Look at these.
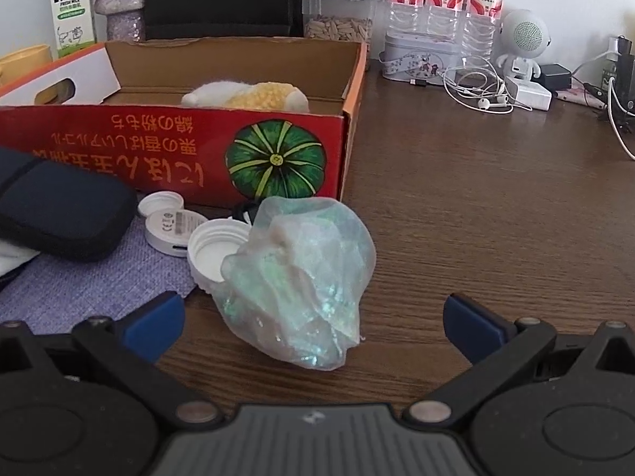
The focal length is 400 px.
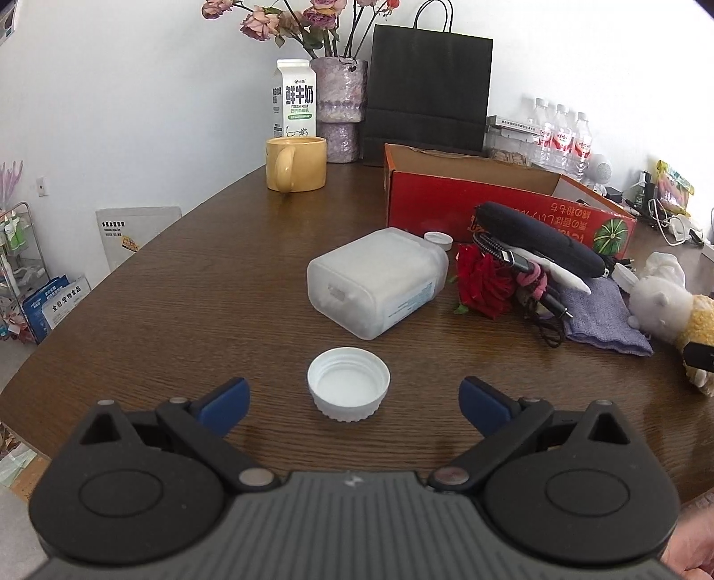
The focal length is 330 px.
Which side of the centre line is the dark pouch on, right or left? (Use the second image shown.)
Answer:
right
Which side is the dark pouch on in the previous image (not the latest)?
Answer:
left
